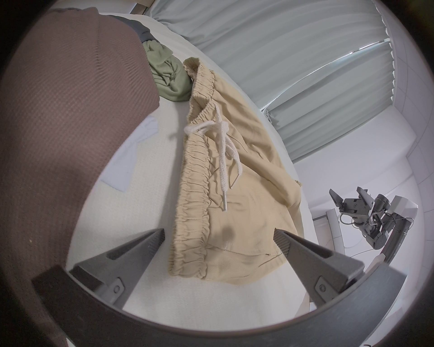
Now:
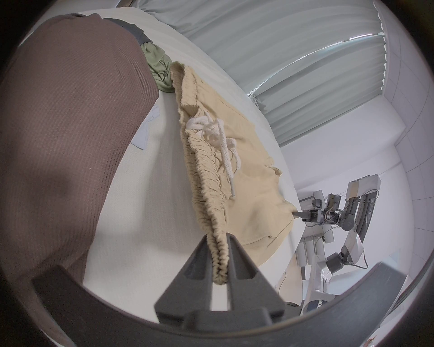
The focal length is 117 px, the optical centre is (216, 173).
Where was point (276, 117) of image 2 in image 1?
[289, 133]
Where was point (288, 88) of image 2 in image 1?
[301, 103]
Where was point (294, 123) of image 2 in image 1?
[308, 139]
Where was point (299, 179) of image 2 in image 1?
[312, 197]
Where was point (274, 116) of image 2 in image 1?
[287, 132]
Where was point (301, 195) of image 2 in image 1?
[314, 213]
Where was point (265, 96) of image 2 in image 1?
[278, 111]
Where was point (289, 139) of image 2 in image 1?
[302, 155]
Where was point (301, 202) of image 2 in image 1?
[314, 221]
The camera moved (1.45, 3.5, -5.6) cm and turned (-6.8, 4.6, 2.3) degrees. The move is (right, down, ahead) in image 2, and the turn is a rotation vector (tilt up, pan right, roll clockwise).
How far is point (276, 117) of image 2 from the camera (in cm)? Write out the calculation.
In image 1: (289, 133)
Lens distortion: too large to triangulate
Depth by eye ≈ 152.9 cm
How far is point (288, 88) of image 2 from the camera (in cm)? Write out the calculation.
In image 1: (301, 103)
Lens distortion: too large to triangulate
Depth by eye ≈ 104.8 cm
